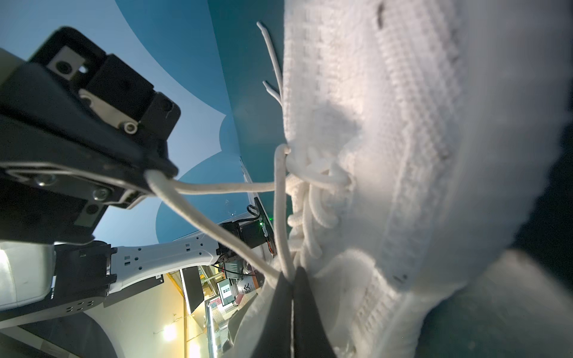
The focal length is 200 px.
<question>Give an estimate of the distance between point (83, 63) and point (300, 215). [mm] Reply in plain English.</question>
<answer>Straight line: 141 mm.</answer>
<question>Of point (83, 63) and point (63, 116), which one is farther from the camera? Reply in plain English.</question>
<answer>The farther one is point (83, 63).</answer>
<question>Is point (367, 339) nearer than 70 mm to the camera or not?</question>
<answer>Nope</answer>
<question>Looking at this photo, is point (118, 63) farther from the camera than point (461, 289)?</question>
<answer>Yep</answer>
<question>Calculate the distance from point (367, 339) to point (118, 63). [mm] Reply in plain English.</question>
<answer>approx 197 mm</answer>
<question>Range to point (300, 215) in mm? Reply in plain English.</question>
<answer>Depth: 97 mm.</answer>
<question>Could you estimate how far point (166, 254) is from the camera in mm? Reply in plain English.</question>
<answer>Around 407 mm.</answer>
